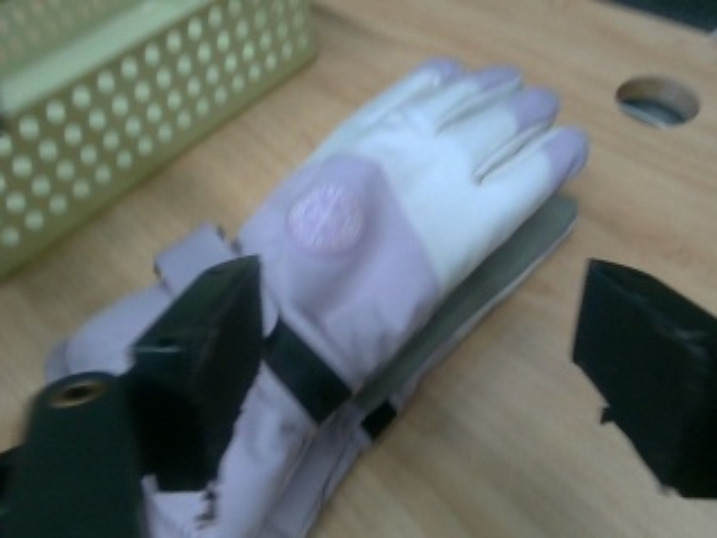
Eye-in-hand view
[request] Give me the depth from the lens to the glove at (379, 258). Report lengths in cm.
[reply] 18.0 cm or so.
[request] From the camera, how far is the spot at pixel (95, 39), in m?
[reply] About 0.416 m from the camera.
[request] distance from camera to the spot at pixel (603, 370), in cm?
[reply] I'd estimate 8.8 cm.
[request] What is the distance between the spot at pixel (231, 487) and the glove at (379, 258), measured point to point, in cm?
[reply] Around 9.1 cm.
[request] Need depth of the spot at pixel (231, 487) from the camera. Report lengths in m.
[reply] 0.156 m.
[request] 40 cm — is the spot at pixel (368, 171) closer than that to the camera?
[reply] yep
